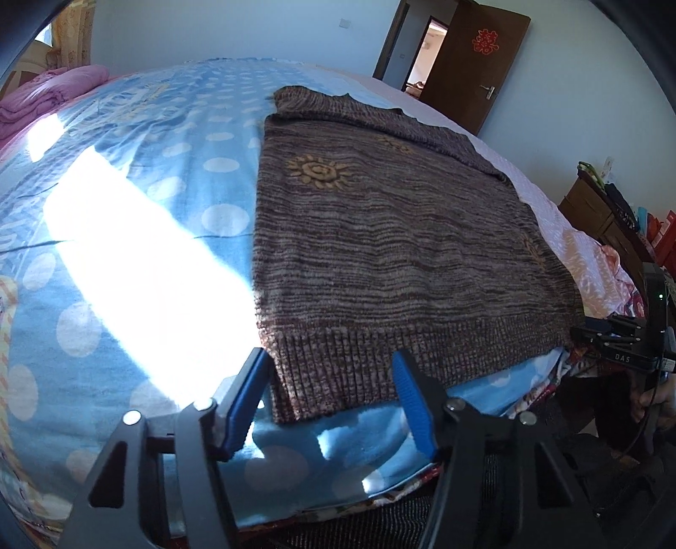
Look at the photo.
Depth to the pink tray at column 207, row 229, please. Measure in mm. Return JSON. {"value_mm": null}
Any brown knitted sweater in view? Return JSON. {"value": true}
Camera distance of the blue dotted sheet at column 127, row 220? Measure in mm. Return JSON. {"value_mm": 128}
